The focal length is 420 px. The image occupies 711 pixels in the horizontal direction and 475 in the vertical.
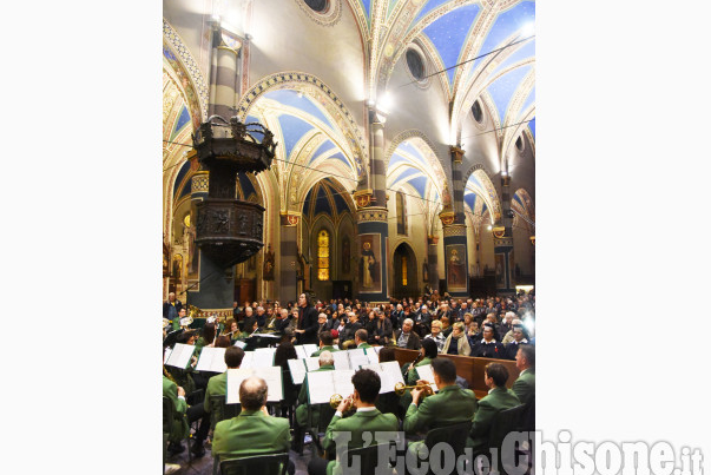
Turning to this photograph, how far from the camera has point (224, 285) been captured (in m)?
8.82

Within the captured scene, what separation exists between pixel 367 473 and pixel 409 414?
0.74 meters

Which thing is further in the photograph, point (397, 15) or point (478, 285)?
point (478, 285)

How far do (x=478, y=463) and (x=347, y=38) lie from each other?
39.6ft

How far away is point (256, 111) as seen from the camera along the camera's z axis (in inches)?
582

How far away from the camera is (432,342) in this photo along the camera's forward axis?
4532mm

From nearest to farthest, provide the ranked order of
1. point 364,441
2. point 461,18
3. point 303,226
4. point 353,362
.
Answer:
point 364,441, point 353,362, point 461,18, point 303,226

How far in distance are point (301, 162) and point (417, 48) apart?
20.7 feet

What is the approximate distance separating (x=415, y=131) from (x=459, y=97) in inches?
118

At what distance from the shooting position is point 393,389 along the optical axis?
153 inches

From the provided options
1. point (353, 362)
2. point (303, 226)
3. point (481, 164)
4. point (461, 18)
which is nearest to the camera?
point (353, 362)

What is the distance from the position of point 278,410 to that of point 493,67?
51.9 ft

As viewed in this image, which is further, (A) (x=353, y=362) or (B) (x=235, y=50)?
(B) (x=235, y=50)

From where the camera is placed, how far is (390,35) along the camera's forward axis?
1315cm

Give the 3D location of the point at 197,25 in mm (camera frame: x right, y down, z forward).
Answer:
(-3229, -4335, 8648)

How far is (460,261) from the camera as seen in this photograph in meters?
17.2

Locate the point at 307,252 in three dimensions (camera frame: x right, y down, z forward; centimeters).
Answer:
(-271, 86, 2373)

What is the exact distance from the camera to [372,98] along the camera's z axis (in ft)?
42.8

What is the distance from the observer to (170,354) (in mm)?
5013

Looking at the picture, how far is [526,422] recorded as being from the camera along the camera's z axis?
3.50 m

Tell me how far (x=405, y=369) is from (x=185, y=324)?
14.9ft

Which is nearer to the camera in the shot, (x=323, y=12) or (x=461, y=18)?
(x=323, y=12)

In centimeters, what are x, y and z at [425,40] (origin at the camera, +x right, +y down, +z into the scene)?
(247, -701, 1518)
